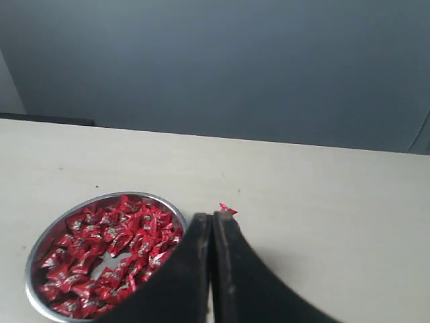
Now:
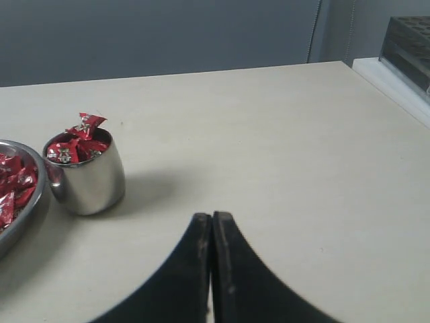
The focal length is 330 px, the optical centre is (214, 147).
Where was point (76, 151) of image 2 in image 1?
hidden
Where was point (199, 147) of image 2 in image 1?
[302, 234]
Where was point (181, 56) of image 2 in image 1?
[293, 108]
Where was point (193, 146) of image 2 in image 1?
[296, 231]
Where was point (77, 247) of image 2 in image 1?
hidden
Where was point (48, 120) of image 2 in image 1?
[186, 176]
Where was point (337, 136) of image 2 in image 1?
out of view
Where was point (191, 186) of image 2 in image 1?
[291, 273]
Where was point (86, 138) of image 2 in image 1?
hidden
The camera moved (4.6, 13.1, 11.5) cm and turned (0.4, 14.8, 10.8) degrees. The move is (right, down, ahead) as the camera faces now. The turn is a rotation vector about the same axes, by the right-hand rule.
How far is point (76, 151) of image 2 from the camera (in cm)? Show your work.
Same point in image 1: hidden, so can't triangulate
Depth by eye ≈ 33.0 cm
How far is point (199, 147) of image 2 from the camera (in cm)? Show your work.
Same point in image 1: (302, 234)
Lens distortion: small
Corrected for the turn = (302, 234) rotated by (-0.4, -14.8, -10.8) degrees = (230, 223)
Parallax in y = 223 - 147 = 76 px
Pixels from centre = 223 - 147 = 76 px
Depth = (focal length * move down - pixels from centre * move ahead) / parallax = (330 * 13.1 - 76 * 11.5) / 76 = (4323 - 874) / 76 = 3449 / 76 = 45.4 cm
